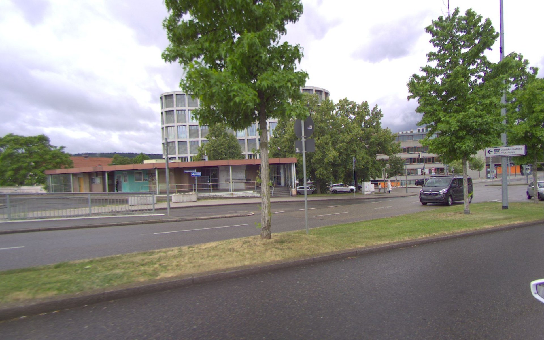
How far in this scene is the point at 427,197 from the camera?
20.4 meters

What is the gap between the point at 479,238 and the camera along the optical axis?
21.4 feet

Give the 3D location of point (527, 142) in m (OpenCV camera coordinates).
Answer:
(14.11, -1.60, 15.49)

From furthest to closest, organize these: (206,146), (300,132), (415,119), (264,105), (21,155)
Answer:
(21,155) → (206,146) → (415,119) → (300,132) → (264,105)

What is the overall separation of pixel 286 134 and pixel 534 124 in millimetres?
22740

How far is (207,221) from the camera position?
454 inches

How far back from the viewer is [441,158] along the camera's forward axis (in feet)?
38.1

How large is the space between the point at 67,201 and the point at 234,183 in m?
19.6

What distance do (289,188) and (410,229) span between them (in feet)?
70.0

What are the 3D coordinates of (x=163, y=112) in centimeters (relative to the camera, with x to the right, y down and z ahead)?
(-2681, -1372, 6734)

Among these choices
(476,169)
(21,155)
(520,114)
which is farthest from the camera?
(476,169)

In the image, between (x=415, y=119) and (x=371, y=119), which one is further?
(x=371, y=119)

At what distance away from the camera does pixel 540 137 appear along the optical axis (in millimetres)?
13868

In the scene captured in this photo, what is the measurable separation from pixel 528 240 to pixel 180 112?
224 ft

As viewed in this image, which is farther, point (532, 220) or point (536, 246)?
point (532, 220)

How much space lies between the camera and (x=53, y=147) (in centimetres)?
4387

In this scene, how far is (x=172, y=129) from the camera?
2645 inches

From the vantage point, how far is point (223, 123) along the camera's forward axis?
601cm

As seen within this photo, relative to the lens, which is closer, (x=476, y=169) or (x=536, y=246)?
(x=536, y=246)

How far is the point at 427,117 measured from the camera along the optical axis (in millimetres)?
11255

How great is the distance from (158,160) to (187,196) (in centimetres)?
739

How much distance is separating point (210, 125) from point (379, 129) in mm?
31835

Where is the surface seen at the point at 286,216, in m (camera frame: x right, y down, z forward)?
(0.56, 1.92, 12.49)
